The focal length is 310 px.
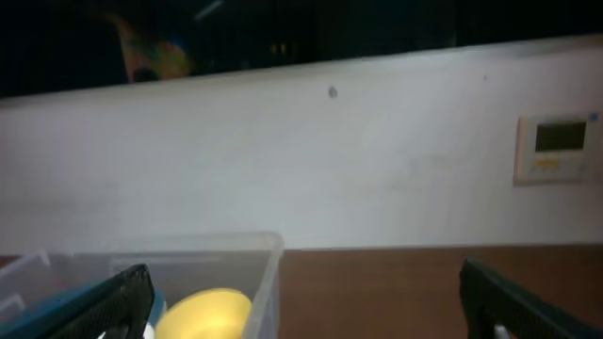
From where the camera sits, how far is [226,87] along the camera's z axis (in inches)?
24.20

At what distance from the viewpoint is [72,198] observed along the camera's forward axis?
0.721m

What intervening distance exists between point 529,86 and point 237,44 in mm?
543

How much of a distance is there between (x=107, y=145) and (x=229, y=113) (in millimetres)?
295

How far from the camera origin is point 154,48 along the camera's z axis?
2.045 feet

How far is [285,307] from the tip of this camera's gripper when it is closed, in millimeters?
436

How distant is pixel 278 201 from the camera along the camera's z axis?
658 millimetres

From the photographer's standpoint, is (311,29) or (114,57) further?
(114,57)

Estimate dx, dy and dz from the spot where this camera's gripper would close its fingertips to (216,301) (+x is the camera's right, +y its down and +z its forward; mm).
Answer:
(-113, 148, 321)

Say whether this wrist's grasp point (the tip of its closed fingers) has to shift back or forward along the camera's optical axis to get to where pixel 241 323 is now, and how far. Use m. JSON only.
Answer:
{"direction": "forward", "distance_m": 0.290}

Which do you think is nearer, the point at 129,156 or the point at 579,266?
the point at 579,266

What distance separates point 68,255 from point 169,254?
0.174 meters

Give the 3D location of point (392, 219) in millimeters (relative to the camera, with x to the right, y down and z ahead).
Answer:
(194, 107, 634)

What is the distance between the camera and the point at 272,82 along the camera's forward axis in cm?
60.1

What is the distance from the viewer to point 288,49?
1.922 ft

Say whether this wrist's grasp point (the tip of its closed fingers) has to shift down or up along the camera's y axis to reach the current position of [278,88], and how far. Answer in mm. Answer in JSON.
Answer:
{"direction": "up", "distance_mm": 193}

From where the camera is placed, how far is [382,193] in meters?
0.624

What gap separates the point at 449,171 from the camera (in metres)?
0.595

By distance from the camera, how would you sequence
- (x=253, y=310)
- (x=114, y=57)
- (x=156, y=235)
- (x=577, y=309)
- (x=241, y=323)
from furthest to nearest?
(x=156, y=235), (x=114, y=57), (x=577, y=309), (x=241, y=323), (x=253, y=310)

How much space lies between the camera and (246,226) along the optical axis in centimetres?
68.2

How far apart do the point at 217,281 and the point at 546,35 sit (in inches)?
26.83

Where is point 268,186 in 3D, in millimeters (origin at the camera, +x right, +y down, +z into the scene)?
(-65, 40, 653)

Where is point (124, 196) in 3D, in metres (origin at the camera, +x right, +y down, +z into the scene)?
(-0.402, 0.065, 0.702)

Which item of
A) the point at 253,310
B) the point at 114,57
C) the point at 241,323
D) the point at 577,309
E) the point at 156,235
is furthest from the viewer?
the point at 156,235

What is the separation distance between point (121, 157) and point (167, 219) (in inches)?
6.80

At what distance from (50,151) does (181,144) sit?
0.326m
